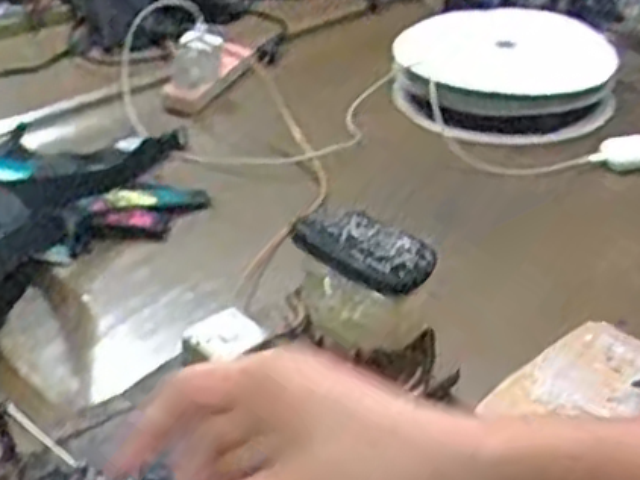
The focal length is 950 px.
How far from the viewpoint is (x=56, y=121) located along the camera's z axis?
3.418ft

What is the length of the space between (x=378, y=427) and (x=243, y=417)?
0.168ft

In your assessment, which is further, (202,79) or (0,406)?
(202,79)

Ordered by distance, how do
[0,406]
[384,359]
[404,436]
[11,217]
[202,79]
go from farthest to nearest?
[202,79], [11,217], [384,359], [0,406], [404,436]

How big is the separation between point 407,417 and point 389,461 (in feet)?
0.057

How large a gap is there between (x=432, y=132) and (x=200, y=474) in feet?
2.252

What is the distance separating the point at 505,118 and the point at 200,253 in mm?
363

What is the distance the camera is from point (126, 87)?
1095 millimetres

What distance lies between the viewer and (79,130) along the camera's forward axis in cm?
104.3

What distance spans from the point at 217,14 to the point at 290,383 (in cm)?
112.0

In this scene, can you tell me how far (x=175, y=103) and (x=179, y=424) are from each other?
2.517ft

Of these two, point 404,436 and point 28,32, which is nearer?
point 404,436

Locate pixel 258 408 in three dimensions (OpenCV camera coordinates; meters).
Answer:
(-0.023, 0.063, 0.355)

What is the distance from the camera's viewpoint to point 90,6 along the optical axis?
4.205ft

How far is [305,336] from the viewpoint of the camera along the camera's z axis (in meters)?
0.695

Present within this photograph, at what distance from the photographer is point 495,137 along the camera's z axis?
1008mm

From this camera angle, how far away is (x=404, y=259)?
603 millimetres

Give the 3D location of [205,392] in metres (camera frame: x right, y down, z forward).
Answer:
(-0.043, 0.057, 0.358)

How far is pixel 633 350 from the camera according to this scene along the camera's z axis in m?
0.702

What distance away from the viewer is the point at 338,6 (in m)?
1.423

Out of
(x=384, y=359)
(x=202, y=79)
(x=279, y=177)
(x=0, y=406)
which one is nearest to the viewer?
(x=0, y=406)

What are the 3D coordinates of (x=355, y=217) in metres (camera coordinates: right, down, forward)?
(0.024, -0.015, 0.639)

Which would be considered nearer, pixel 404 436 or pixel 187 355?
pixel 404 436
